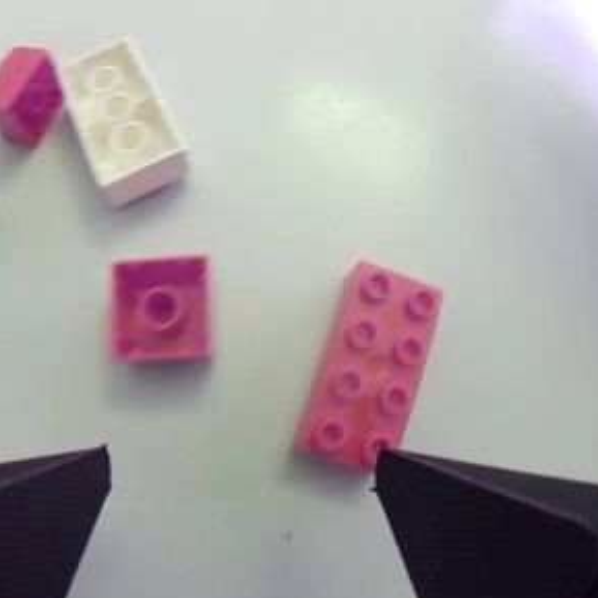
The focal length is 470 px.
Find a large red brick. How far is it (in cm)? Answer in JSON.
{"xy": [367, 363], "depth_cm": 14.1}
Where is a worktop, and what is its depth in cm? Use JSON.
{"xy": [541, 207], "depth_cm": 16.7}
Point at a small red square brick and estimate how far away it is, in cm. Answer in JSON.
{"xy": [158, 311], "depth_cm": 14.4}
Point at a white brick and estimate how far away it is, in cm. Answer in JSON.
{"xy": [123, 121], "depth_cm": 15.2}
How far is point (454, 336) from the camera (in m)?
0.161
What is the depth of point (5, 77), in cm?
14.6
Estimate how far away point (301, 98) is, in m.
0.174
